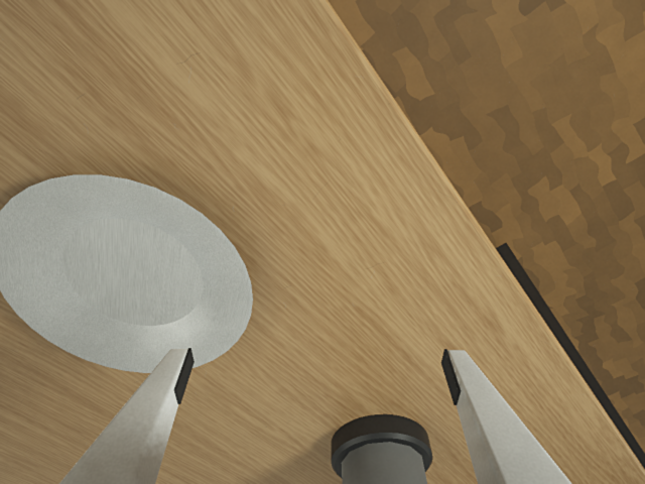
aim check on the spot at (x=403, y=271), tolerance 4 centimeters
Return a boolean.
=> False
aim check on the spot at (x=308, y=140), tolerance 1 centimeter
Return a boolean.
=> False
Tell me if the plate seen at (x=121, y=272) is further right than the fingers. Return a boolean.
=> False
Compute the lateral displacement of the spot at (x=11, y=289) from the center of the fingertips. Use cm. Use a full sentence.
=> Measured left/right from the fingertips, the spot at (x=11, y=289) sits 19.2 centimeters to the left.
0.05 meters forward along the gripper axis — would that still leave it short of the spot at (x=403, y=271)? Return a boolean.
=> True
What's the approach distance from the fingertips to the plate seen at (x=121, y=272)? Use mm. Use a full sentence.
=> In the gripper's forward direction, the gap from the tips to the plate seen at (x=121, y=272) measures 116 millimeters.
